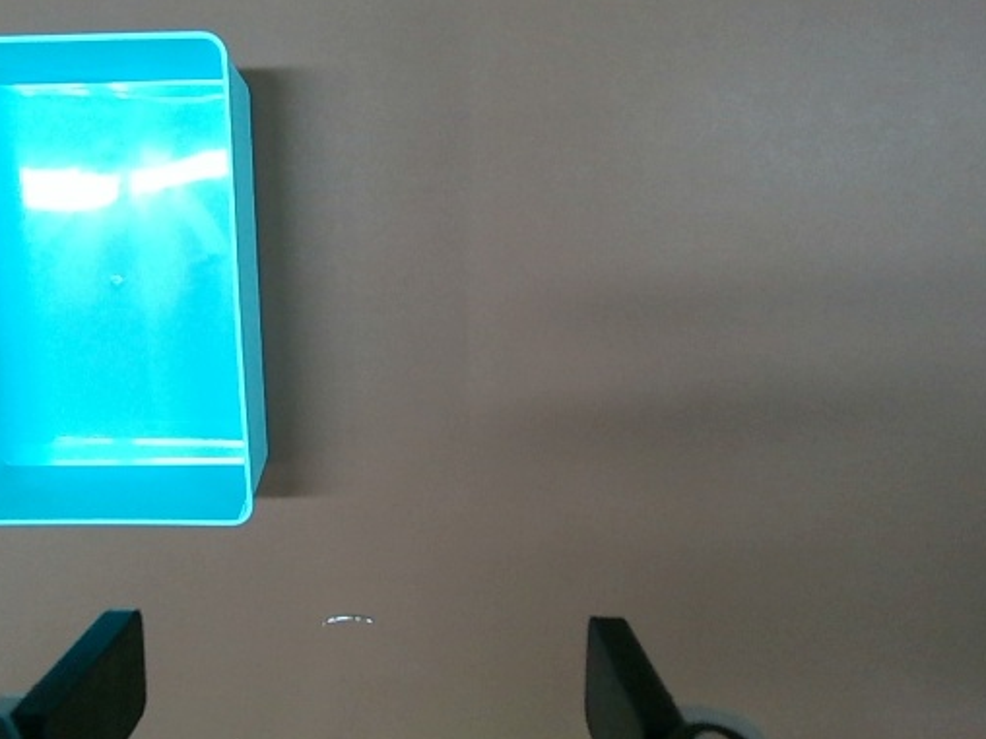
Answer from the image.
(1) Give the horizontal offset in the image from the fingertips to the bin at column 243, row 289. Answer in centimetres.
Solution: 10.7 left
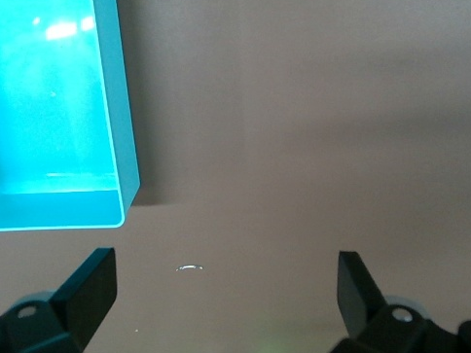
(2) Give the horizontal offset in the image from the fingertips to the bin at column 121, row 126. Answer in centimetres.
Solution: 16.5 left
